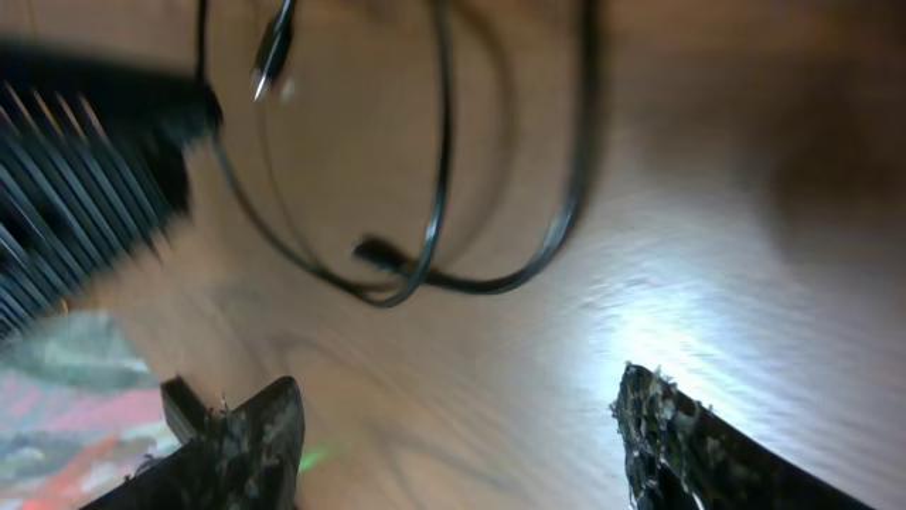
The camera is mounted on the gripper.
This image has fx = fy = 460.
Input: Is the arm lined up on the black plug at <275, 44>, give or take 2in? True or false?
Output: False
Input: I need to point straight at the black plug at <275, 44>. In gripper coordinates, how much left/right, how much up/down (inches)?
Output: 3.7in to the left and 2.8in up
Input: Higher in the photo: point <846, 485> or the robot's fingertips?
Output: The robot's fingertips
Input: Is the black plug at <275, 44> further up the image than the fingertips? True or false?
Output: True
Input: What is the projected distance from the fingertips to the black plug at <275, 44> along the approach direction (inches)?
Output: 7.7in
